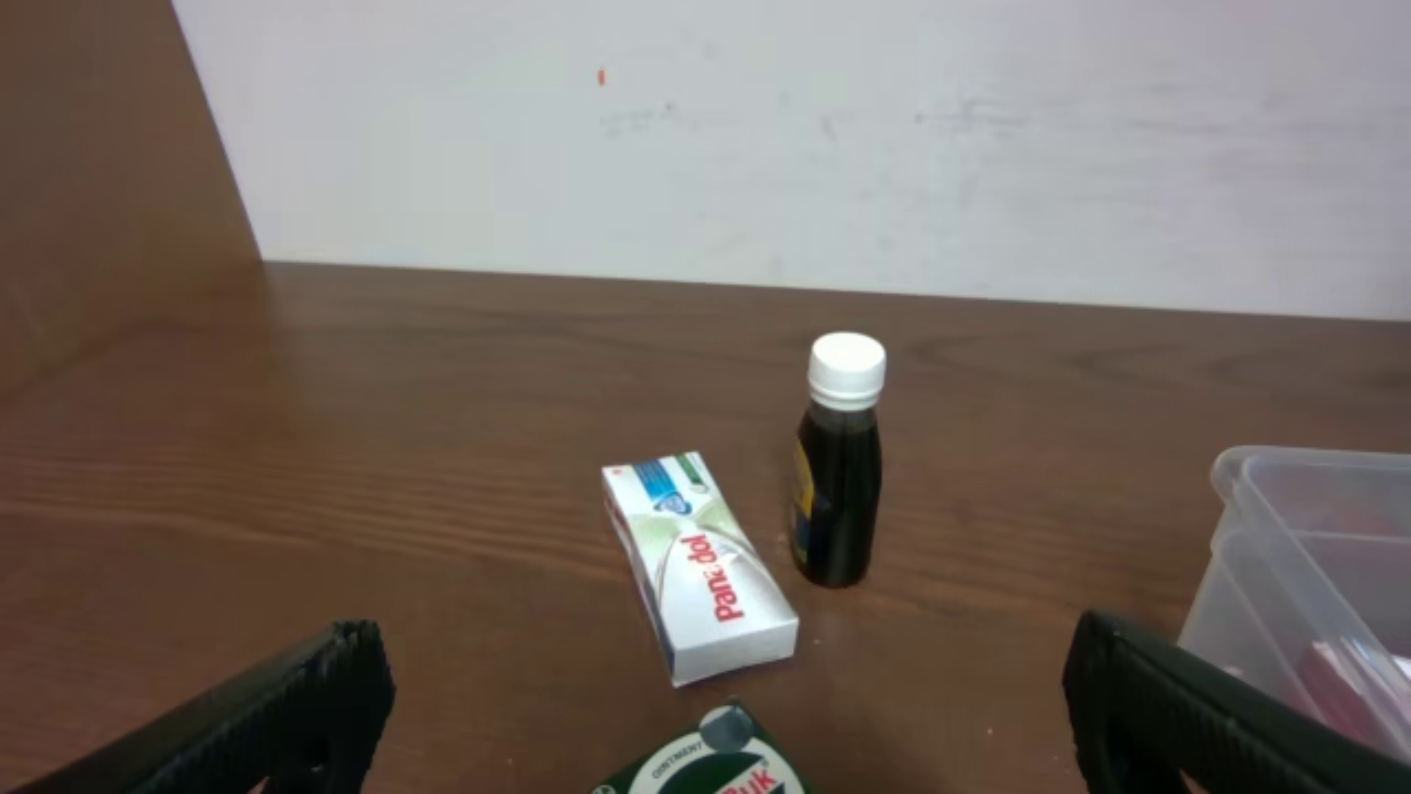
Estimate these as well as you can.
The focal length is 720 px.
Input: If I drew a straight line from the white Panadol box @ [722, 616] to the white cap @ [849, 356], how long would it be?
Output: about 4.4 inches
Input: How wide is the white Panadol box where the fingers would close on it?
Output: about 1.9 inches
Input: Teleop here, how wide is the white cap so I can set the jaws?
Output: about 1.1 inches
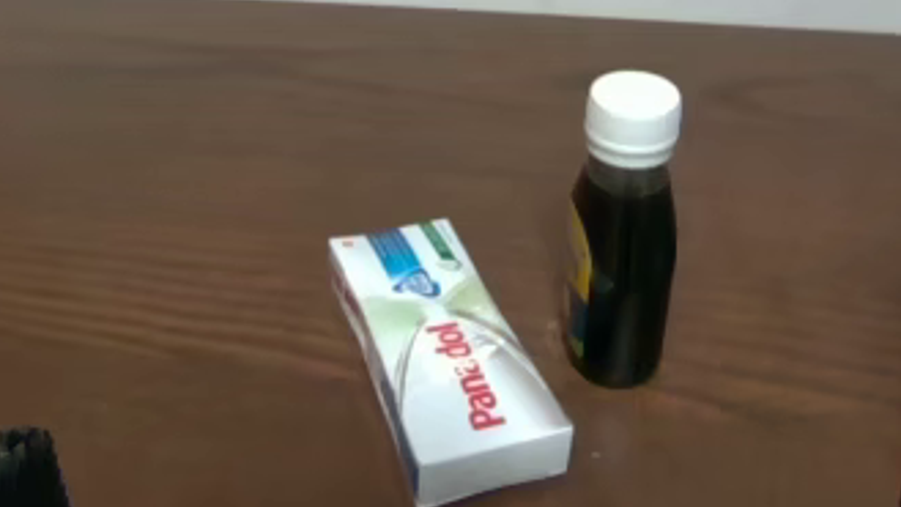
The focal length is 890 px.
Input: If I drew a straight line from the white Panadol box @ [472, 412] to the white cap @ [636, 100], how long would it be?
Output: about 4.3 inches
